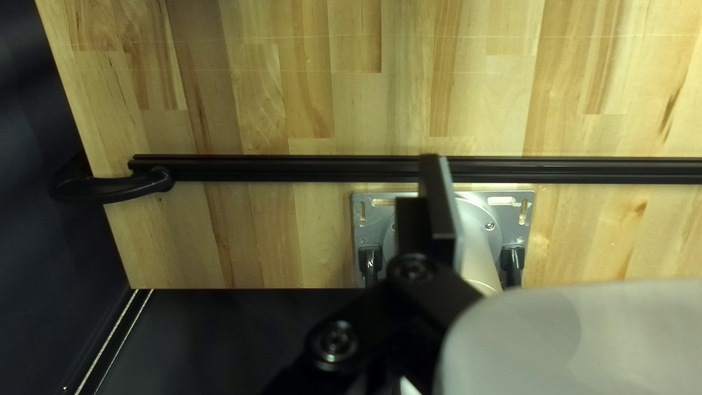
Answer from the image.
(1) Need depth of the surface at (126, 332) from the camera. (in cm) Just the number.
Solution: 85.1
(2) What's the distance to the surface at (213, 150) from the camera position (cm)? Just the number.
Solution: 51.6
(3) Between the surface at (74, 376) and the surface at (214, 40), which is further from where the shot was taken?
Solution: surface at (74, 376)
